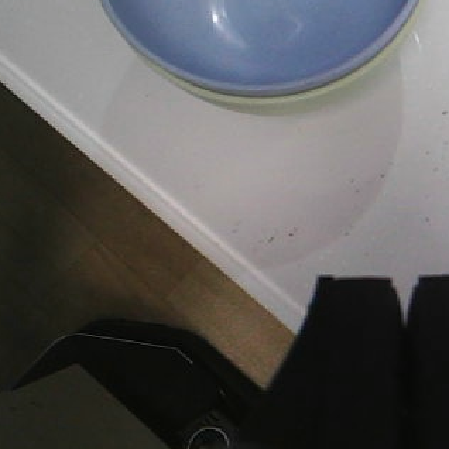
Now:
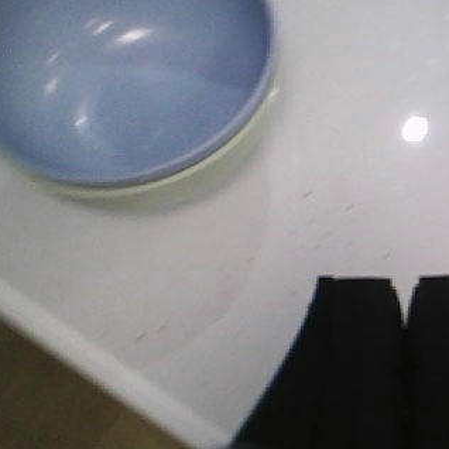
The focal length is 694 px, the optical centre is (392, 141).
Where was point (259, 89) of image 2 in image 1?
[412, 2]
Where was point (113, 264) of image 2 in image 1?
[242, 166]
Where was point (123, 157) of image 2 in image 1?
[255, 54]
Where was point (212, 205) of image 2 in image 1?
[343, 114]
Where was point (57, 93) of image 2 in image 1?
out of view
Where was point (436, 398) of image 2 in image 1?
on the gripper
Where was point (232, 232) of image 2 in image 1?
[363, 145]
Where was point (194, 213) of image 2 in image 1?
[324, 121]
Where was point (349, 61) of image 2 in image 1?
out of view
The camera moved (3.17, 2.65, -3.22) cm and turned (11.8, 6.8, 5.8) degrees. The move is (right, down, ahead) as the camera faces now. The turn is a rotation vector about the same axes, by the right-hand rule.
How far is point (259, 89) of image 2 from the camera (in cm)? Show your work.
Match in image 1: (412, 2)
Lens distortion: small
Corrected for the turn = (412, 2) rotated by (-11.8, -6.8, -5.8) degrees = (323, 149)
Parallax in x = 323 − 259 = 64 px
Pixels from centre = 323 − 392 = -69 px
Depth = (focal length × move right − pixels from centre × move ahead) ÷ parallax = (694 × 3.17 − (-69) × (-3.22)) ÷ 64 = (2199.98 − 222.18) ÷ 64 = 1977.8 ÷ 64 = 30.9 cm
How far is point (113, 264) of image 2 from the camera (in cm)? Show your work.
Match in image 1: (242, 166)
Lens distortion: small
Corrected for the turn = (242, 166) rotated by (-11.8, -6.8, -5.8) degrees = (158, 336)
Parallax in y = 336 − 264 = 72 px
Pixels from centre = 336 − 141 = 195 px
Depth = (focal length × move down − pixels from centre × move ahead) ÷ parallax = (694 × 2.65 − 195 × (-3.22)) ÷ 72 = (1839.1 − (-627.9)) ÷ 72 = 2467 ÷ 72 = 34.3 cm
